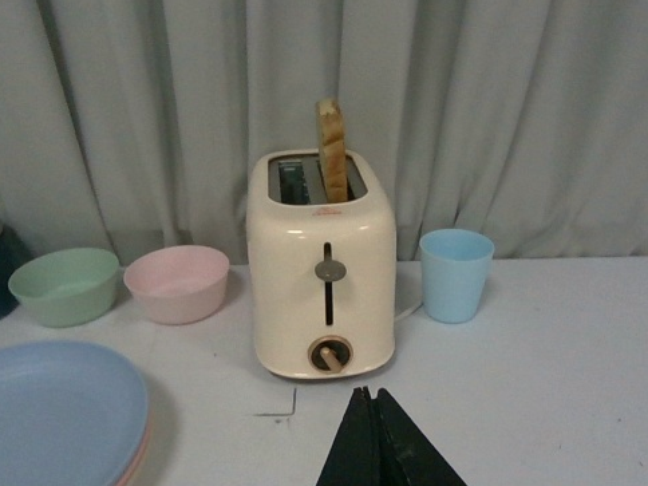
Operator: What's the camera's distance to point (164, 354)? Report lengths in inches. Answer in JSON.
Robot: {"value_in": 21.3}
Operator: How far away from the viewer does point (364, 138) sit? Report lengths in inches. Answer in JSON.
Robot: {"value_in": 23.5}
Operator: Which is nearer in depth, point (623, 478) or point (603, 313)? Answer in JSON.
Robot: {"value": "point (623, 478)"}
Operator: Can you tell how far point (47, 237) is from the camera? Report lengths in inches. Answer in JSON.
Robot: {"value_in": 26.5}
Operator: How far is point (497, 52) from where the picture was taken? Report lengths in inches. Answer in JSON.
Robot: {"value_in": 22.1}
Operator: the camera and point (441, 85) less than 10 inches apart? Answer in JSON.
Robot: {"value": false}
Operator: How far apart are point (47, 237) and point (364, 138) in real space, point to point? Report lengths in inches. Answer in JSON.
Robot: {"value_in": 16.6}
